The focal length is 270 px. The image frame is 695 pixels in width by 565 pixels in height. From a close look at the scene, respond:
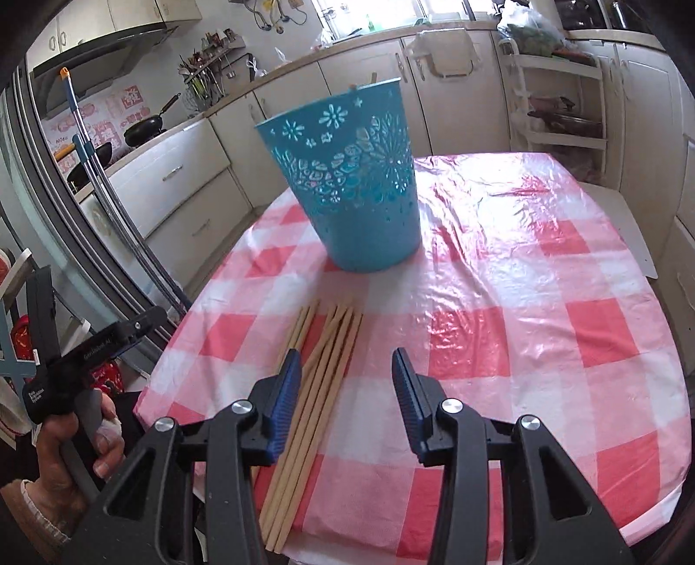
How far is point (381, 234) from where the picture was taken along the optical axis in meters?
0.220

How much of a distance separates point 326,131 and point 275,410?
0.527ft

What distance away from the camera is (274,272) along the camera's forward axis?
0.301 metres

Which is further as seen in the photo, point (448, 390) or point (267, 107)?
point (267, 107)

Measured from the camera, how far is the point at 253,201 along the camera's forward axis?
5.047 feet

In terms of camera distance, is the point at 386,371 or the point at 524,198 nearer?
the point at 386,371

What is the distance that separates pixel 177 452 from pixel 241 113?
1494mm

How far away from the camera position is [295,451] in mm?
143

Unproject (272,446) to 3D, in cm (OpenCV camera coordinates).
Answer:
(-2.3, 4.7, 6.9)

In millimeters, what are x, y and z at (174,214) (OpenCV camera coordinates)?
(-826, -364, 1049)

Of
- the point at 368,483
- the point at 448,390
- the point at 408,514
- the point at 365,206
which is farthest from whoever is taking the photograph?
the point at 365,206

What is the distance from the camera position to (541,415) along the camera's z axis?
0.110m

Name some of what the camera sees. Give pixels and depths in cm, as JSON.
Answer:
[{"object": "pink checked tablecloth", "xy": [543, 348], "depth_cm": 13.8}, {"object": "blue basket", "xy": [352, 174], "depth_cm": 17.6}, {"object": "wooden chopsticks", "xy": [314, 387], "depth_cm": 17.6}]

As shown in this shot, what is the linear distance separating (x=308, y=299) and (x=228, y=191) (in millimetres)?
1429

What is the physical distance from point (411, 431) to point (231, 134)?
1.576 m

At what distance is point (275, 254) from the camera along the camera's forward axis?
32.8cm

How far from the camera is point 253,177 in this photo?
1.390 m

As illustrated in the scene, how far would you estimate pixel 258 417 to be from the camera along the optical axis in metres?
0.077
